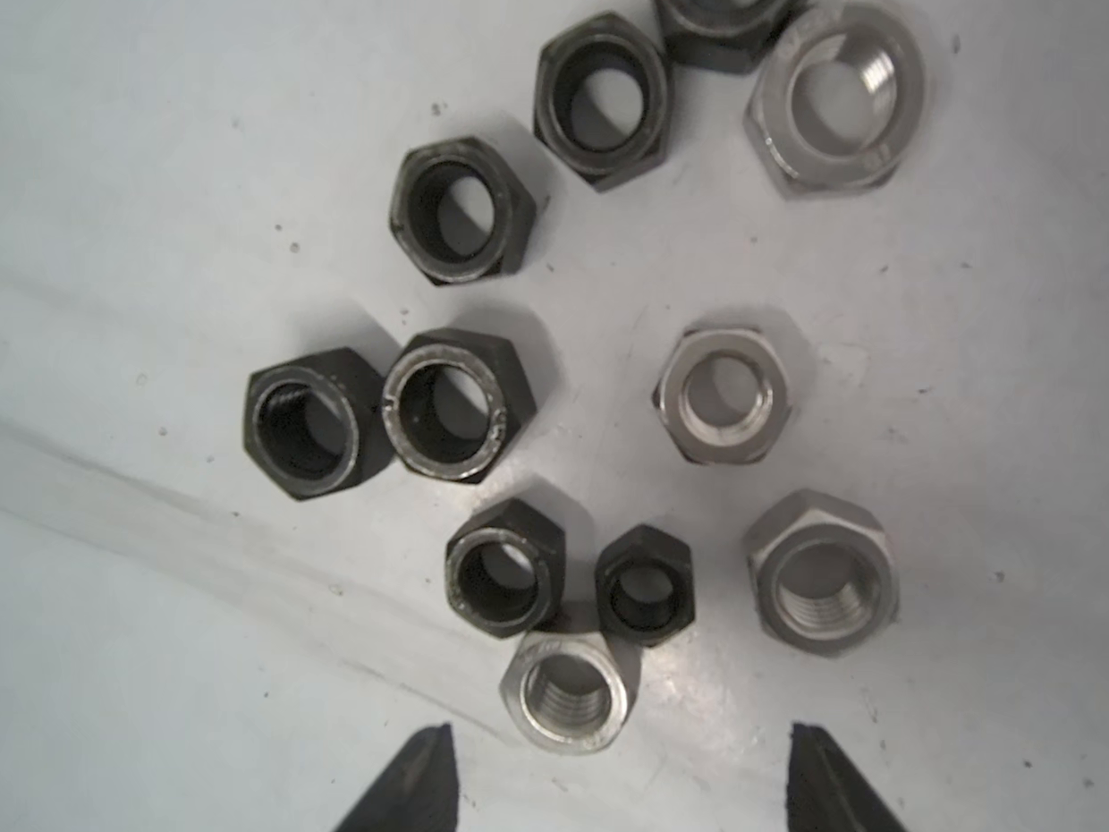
Which vertical edge of the frame is not the closest one to the silver nut at (825, 580), right or left?

left

Would the silver nut at (825, 580) appear on the left or right if this photo were shown unmirrored?

right

